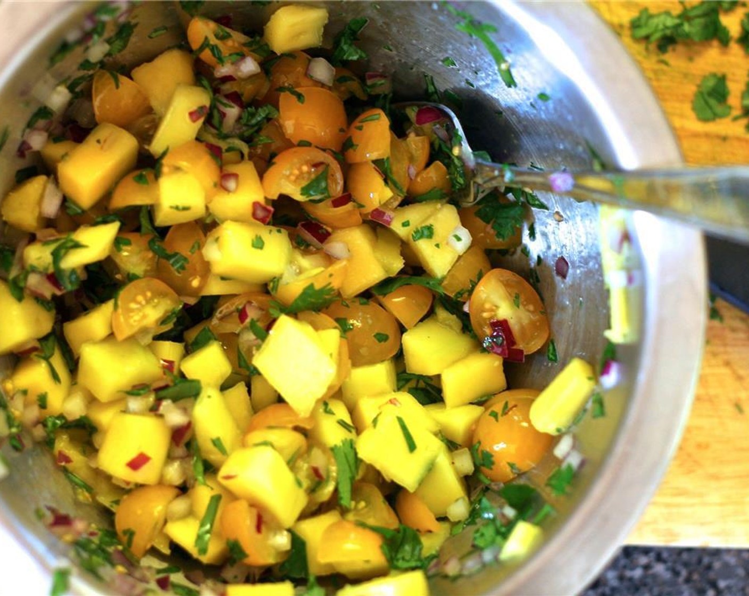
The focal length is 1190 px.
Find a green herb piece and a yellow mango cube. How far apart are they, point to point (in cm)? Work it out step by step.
Green herb piece: at (345, 469), depth ≈ 26.8 cm
Yellow mango cube: at (298, 359), depth ≈ 26.2 cm
Offset in the image plane ≈ 2.7 cm
Depth offset = 26.8 - 26.2 = 0.6 cm
Total distance = √(offset in the image plane² + depth offset²) = √(2.7² + 0.6²) = 2.8 cm
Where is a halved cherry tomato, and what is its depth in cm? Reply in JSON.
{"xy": [509, 438], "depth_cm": 26.7}
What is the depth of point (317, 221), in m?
0.286
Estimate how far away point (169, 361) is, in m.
0.274
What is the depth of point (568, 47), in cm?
23.6
